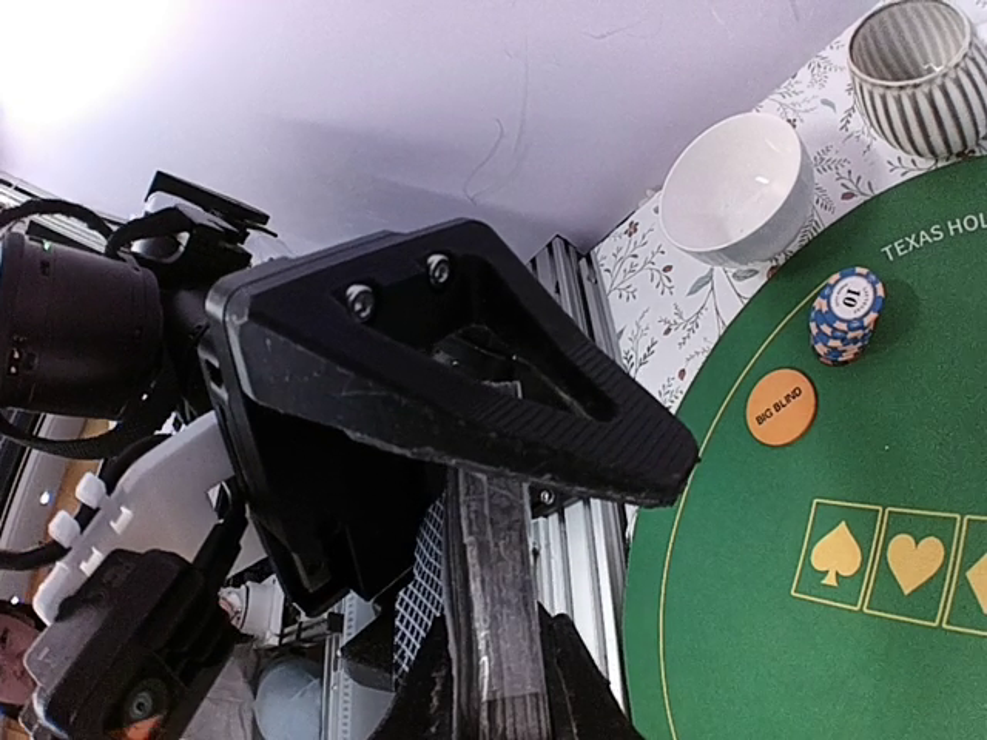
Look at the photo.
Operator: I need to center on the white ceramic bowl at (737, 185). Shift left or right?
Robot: Right, no doubt.
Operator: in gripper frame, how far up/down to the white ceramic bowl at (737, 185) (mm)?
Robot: The gripper's vertical error to the white ceramic bowl at (737, 185), expressed in its own frame, is 62 mm up.
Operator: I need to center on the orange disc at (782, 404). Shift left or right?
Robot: Right, no doubt.
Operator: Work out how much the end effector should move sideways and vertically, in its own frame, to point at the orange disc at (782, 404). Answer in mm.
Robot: Aligning the claw with the orange disc at (782, 404) in the tool frame takes 175 mm right and 57 mm down.
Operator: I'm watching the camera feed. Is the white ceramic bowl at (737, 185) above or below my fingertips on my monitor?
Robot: In the picture, the white ceramic bowl at (737, 185) is above the fingertips.
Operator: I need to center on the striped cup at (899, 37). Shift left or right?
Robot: Right, no doubt.
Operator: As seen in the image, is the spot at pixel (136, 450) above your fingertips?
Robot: Yes.
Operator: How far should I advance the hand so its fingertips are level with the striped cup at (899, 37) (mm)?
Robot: Around 231 mm to go.
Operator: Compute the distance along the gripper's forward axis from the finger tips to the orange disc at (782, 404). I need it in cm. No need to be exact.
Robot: Around 19 cm to go.
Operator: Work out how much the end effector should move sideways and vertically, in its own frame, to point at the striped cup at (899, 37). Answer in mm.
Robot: To center the striped cup at (899, 37) on the tool axis, the gripper moves 263 mm right and 186 mm up.
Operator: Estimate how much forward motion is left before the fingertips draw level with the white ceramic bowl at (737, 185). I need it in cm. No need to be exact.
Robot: The white ceramic bowl at (737, 185) is 31 cm ahead.
